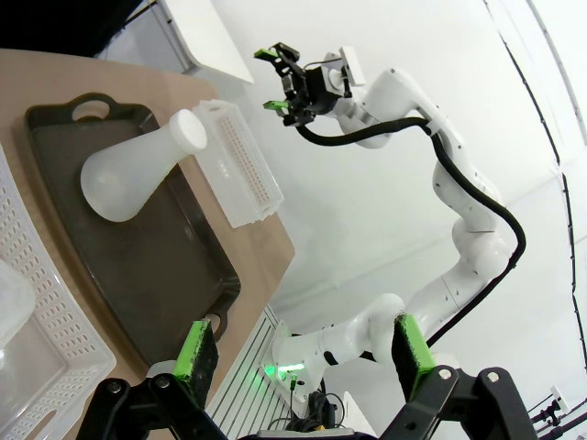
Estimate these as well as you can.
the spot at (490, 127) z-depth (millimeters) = 1273
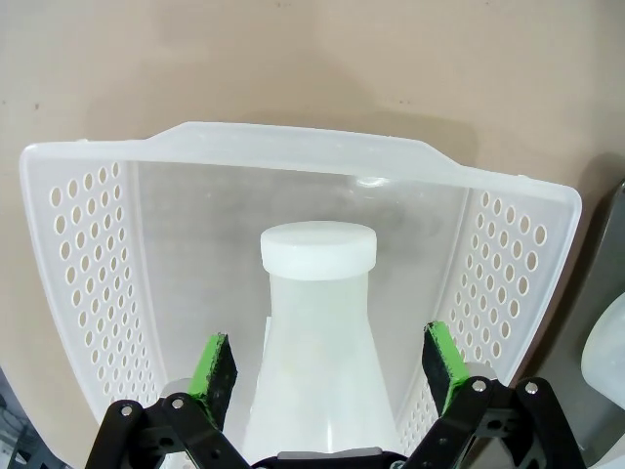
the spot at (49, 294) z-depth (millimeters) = 117
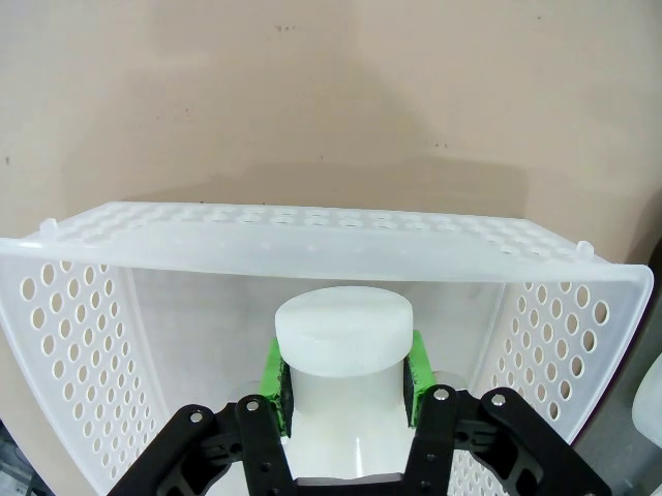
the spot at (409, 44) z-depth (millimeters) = 122
